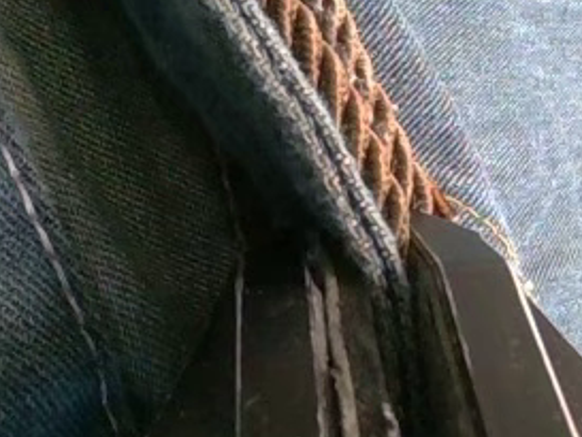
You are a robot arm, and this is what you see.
The point at 122,220: how much farther than the point at 214,322, in millimetres? 21
The point at 557,212: how much farther than the belt at 312,13, in millimetres? 61
The point at 88,160: how much farther than the point at 429,416, in millimetres? 24
From the camera, how far is the point at 165,299, in millimetres? 92
Give me the depth of the point at 365,103. Report lengths in millimetres. 88
How far off is the point at 165,299 from the point at 214,322, in millimetres? 23
How far apart, point to point, are the point at 365,103 and the belt at 312,13, in millimetres? 11
